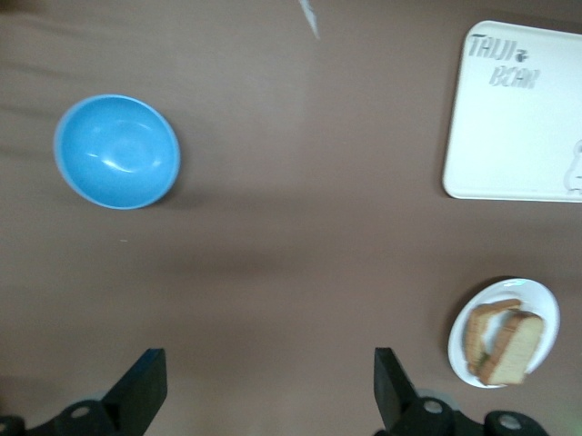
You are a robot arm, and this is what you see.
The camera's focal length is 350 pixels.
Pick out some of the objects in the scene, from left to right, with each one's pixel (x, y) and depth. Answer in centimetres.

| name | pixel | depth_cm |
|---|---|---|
| blue bowl | [115, 152] | 44.8 |
| bread slice | [477, 322] | 60.6 |
| bread slice | [516, 344] | 59.6 |
| white rectangular tray | [516, 133] | 57.0 |
| white plate | [535, 297] | 63.8 |

